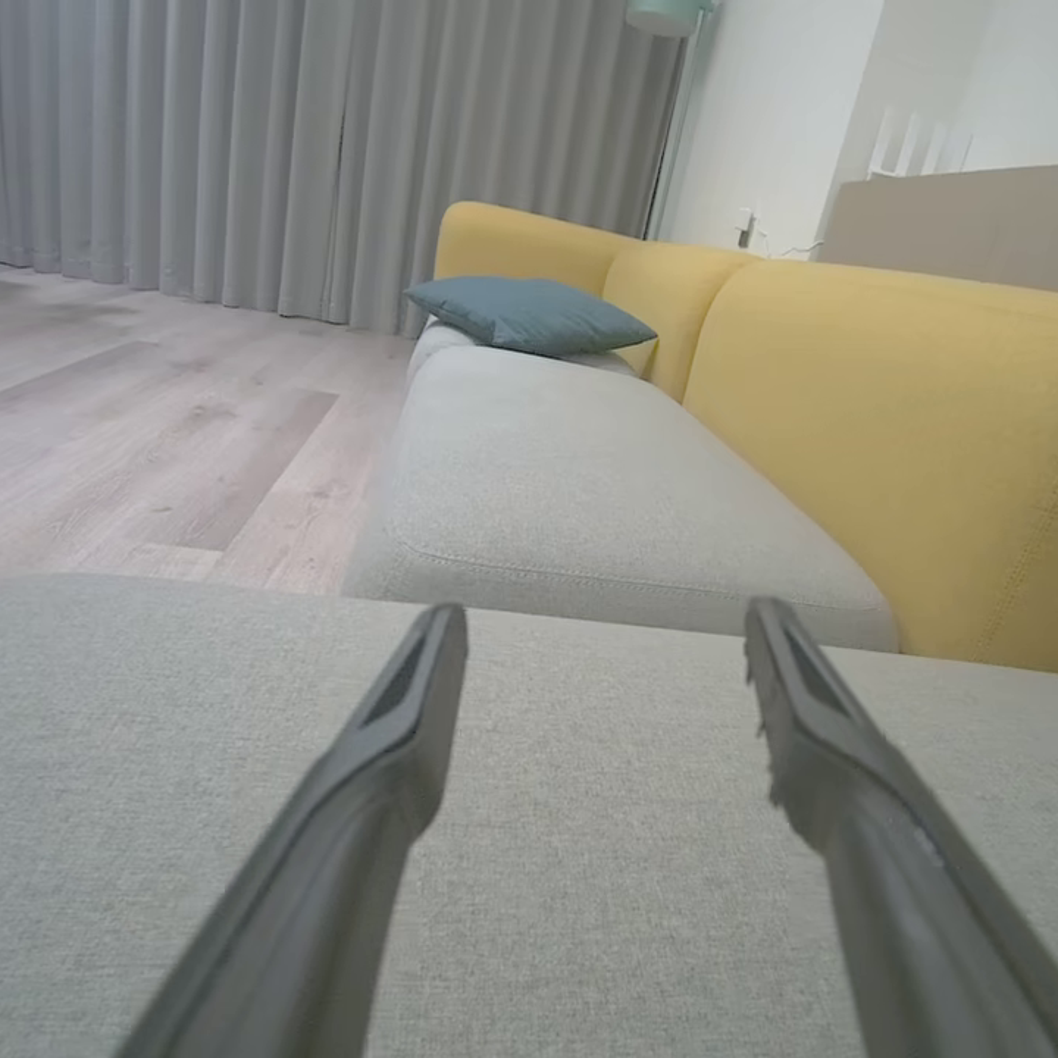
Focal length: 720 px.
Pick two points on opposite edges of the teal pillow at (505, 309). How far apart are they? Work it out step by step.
Real size ≈ 65.0 cm
Edge pixels: (406, 292), (655, 337)
Apparent size = √((655 - 406)² + (337 - 292)²) = 253 px
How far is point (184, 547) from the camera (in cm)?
120.8
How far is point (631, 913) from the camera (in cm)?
27.3
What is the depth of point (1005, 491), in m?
0.700
